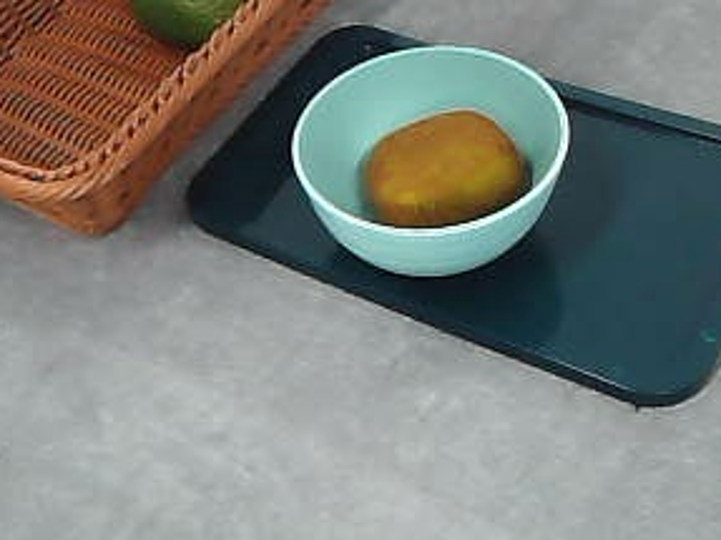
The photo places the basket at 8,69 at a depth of 645 millimeters.
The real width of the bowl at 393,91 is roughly 118 millimeters.
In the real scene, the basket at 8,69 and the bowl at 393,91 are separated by 240 millimeters, point to point.
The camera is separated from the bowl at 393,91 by 534 millimeters.
